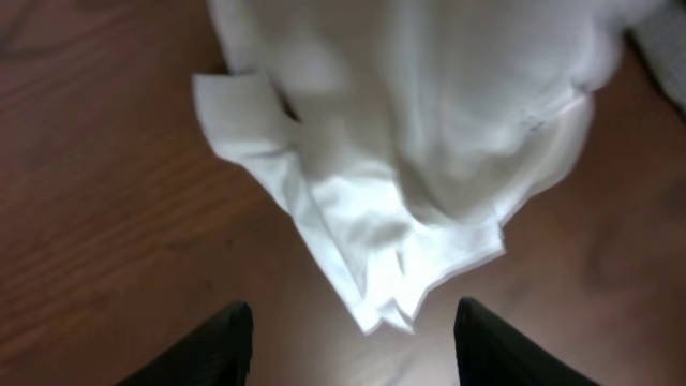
The white cloth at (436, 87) and the grey garment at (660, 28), which one is more close to the robot fingers?
The white cloth
